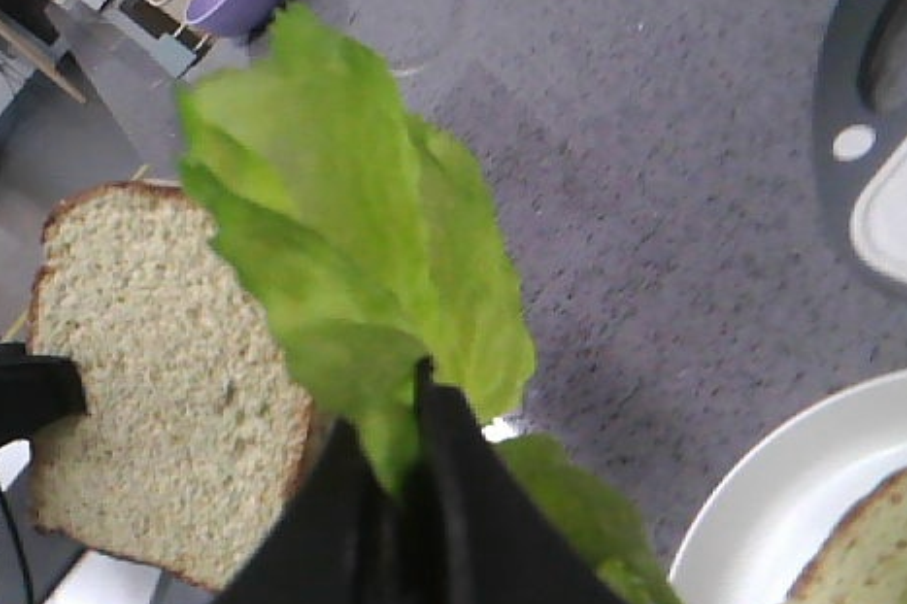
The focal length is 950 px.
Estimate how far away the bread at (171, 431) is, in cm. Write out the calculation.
Actual span ≈ 13.0 cm
Edges: (168, 186), (173, 571)
Apparent span = √((173 − 168)² + (571 − 186)²) = 385 px
Depth = focal length × actual span / apparent span = 950 × 13.0 / 385 = 32.1 cm
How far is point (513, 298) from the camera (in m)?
0.147
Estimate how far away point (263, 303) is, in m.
0.104
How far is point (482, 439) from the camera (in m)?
0.099
